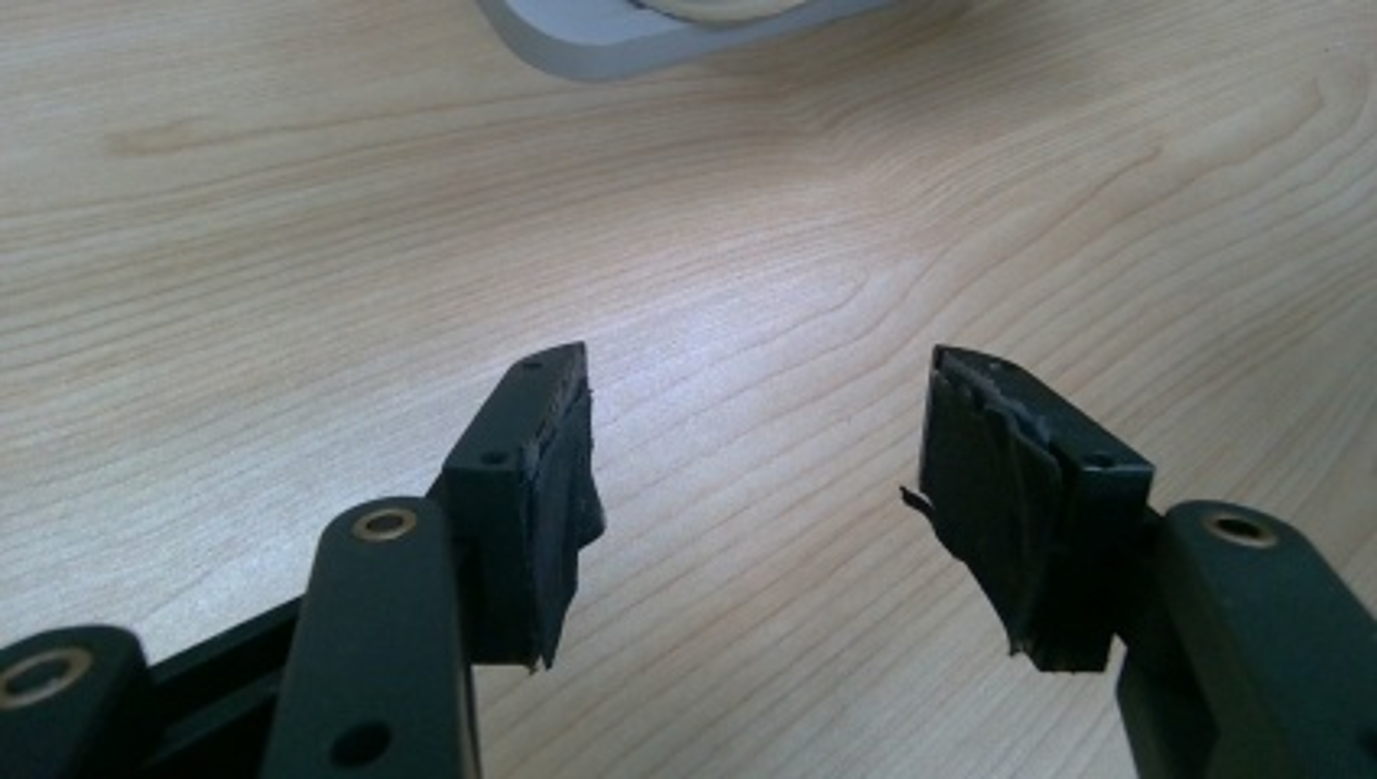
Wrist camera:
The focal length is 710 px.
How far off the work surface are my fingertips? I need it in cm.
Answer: 4.8
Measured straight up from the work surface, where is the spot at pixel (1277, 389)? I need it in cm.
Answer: 0.0
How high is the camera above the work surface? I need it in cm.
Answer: 14.4
